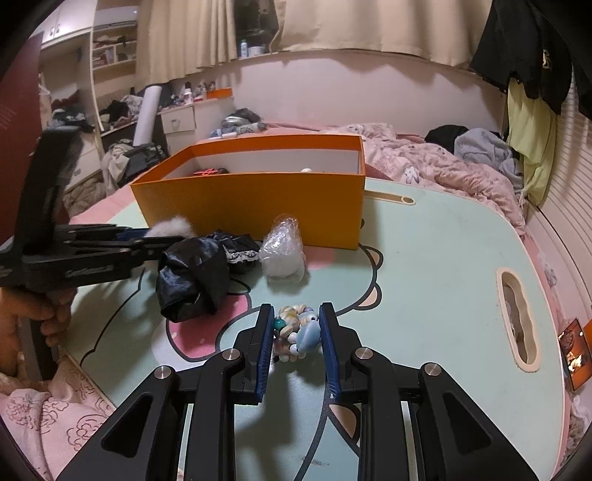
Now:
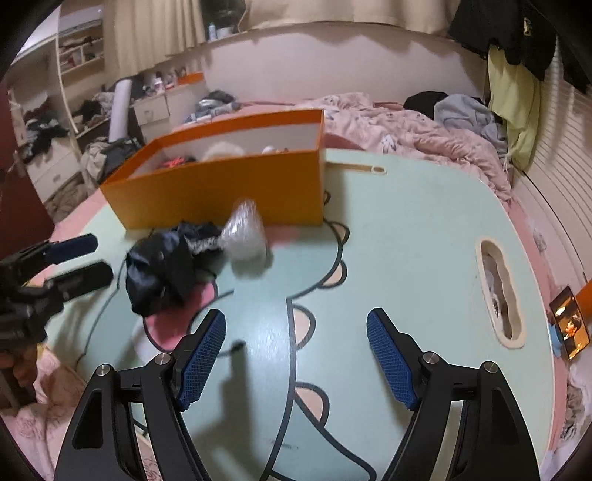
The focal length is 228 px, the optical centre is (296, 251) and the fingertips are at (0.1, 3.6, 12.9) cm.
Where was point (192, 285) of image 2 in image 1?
[225, 295]
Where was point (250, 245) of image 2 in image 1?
[290, 261]
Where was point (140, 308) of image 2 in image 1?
[168, 313]
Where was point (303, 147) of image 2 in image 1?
[343, 171]
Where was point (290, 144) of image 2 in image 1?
[328, 168]
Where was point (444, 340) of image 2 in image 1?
[467, 363]
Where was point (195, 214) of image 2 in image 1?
[226, 226]
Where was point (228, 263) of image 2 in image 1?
[263, 277]
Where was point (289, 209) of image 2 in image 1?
[329, 230]
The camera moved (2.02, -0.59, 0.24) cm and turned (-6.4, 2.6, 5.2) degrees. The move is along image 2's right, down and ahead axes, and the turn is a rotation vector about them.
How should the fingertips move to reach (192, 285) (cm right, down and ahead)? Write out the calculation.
In image 1: (225, 295)
Lens distortion: too large to triangulate
Depth ≈ 14.8 cm
Right of the camera ≈ -7.3 cm
Down from the camera ≈ 2.4 cm
From the fingertips = (right, down, depth) - fingertips = (-7.3, 2.4, 14.8) - (0.1, 3.6, 12.9) = (-7.4, -1.2, 1.9) cm
Between the fingers? no
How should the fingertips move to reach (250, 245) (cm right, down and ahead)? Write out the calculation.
In image 1: (290, 261)
Lens distortion: small
Without the rotation = (290, 261) rotated by (6.4, -2.6, -5.2) degrees = (279, 237)
Shift in x = 279 - 250 = 29 px
Pixels from centre = 279 - 296 = -17 px
Depth = (focal length · move right - pixels from centre · move ahead) / shift = (228 · 2.02 - (-17) · 0.24) / 29 = (460.56 - (-4.08)) / 29 = 464.64 / 29 = 16.0 cm
Right of the camera = (x - centre x) · depth / focal length = (250 - 296) · 16.0 / 228 = -3.2 cm
Down from the camera = (y - centre y) · depth / focal length = (245 - 251) · 16.0 / 228 = -0.4 cm
From the fingertips = (right, down, depth) - fingertips = (-3.2, -0.4, 16.0) - (0.1, 3.6, 12.9) = (-3.3, -4.0, 3.1) cm
Between the fingers? no
